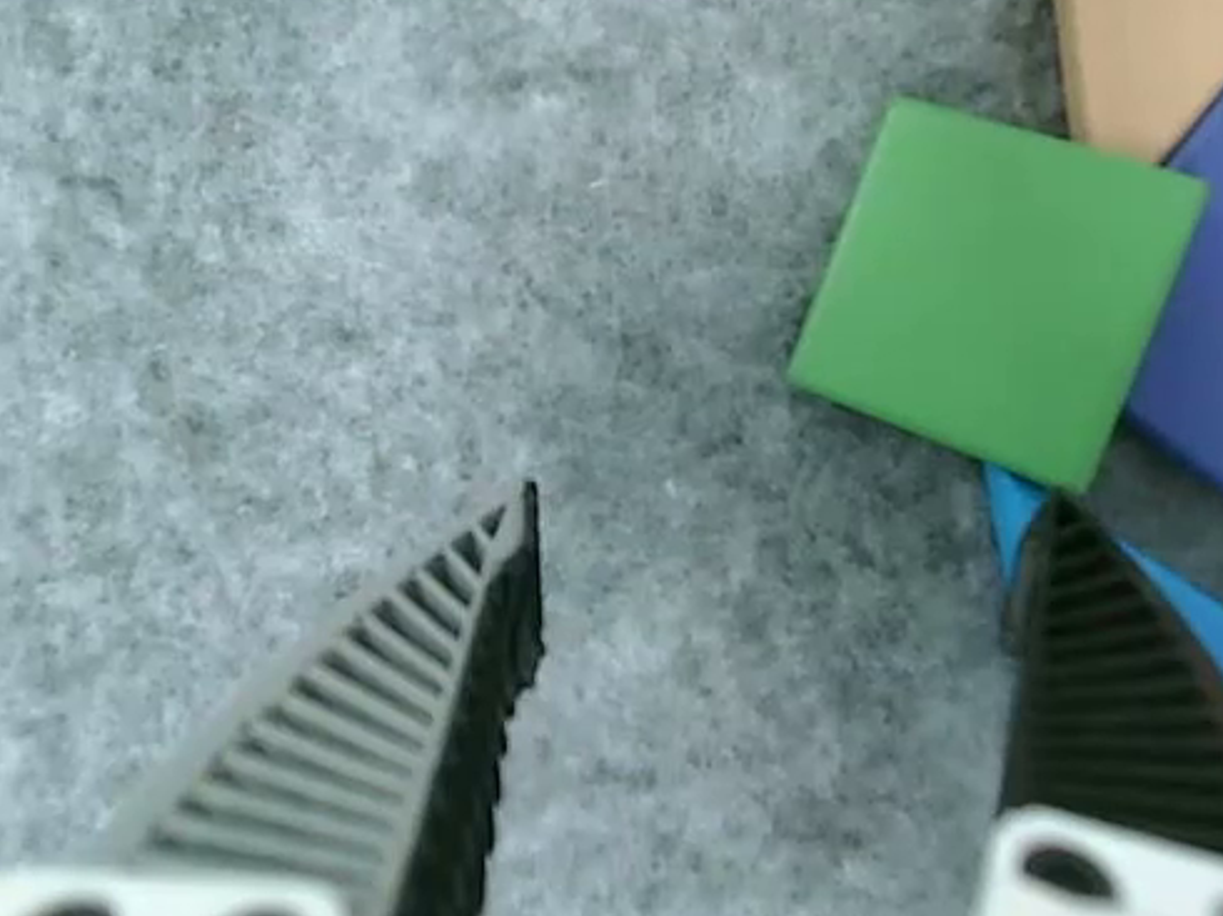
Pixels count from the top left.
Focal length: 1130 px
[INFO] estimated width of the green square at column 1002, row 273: 0.034 m
